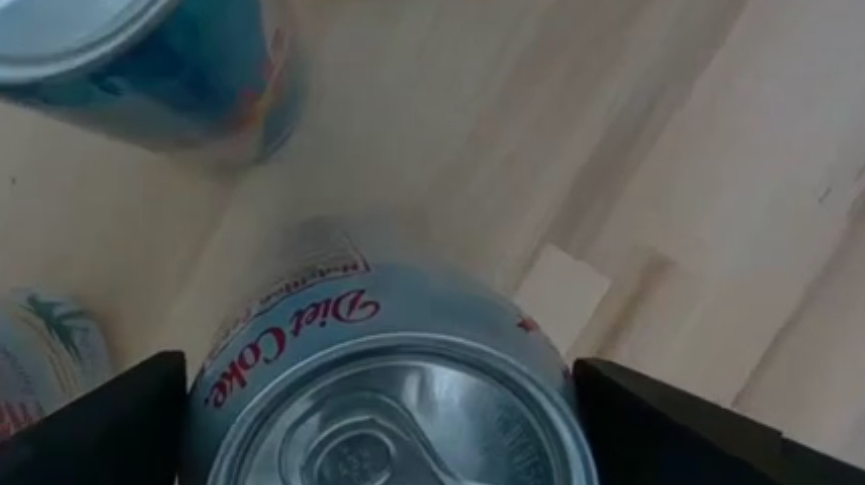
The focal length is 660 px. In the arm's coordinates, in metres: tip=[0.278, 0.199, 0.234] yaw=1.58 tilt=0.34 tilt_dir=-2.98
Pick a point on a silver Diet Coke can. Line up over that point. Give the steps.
Silver Diet Coke can: at (391, 449)
Where the gripper would land: (398, 391)
Offset right in the picture ≈ -0.001 m
Offset up in the picture ≈ -0.005 m
Picture right, in the arm's axes = (cos(yaw), sin(yaw)) = (cos(1.58), sin(1.58)) = (-0.009, 1.000)
Picture up, in the arm's axes = (-sin(yaw), cos(yaw)) = (-1.000, -0.009)
Move = offset right × picture right + offset up × picture up = -0.001 × (-0.009, 1.000) + (-0.005) × (-1.000, -0.009) = (0.005, -0.001) m
Target = tip + move = (0.278, 0.199) + (0.005, -0.001) = (0.283, 0.198) m
Length of the move = √(0.005² + (-0.001)²) = 0.005 m
Lined up before the move (within 0.02 m)? 0.005 < 0.02, so yes
